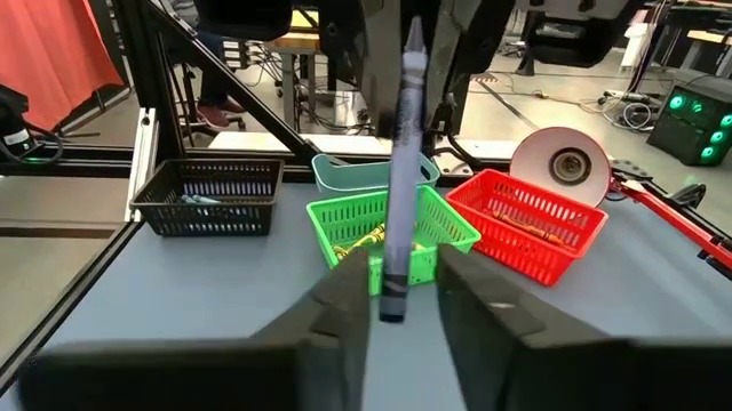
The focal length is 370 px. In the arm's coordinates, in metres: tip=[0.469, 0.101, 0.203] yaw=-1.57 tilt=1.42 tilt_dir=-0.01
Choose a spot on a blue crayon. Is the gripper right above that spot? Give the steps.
Blue crayon: pixel (399, 171)
Going straight down, the gripper lands at: (401, 266)
Gap right in the picture ≈ -0.002 m
Gap up in the picture ≈ 0.014 m
Picture right, in the arm's axes = (cos(yaw), sin(yaw)) = (cos(-1.57), sin(-1.57)) = (0.001, -1.000)
Picture up, in the arm's axes = (-sin(yaw), cos(yaw)) = (1.000, 0.001)
Move = gap right × picture right + gap up × picture up = -0.002 × (0.001, -1.000) + 0.014 × (1.000, 0.001) = (0.014, 0.002) m
Target = tip + move = (0.469, 0.101) + (0.014, 0.002) = (0.483, 0.103) m
Distance to move = √(0.014² + 0.002²) = 0.014 m
Lined up (within 0.02 m)? 0.014 < 0.02, so yes
